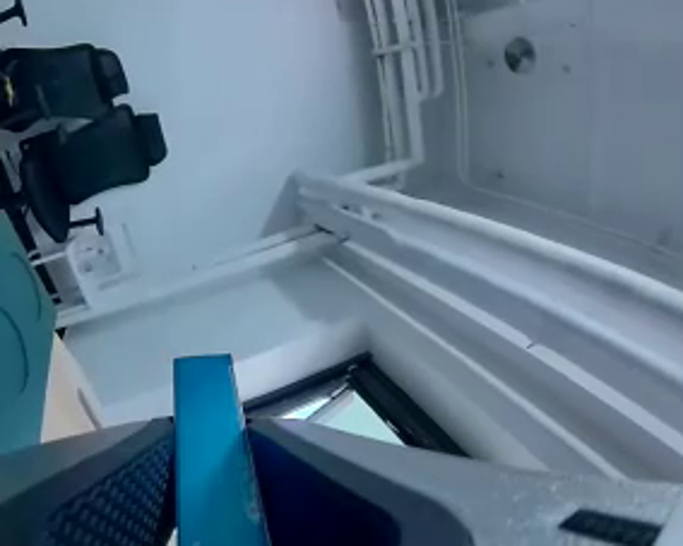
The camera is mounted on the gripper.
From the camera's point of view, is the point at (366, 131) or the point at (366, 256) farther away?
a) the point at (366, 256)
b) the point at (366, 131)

b

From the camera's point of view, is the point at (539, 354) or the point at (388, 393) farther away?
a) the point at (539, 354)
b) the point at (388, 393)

b

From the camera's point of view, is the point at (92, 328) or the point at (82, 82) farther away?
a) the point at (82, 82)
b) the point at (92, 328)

b

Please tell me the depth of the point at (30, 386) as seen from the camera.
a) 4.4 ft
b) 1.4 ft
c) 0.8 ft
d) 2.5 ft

c

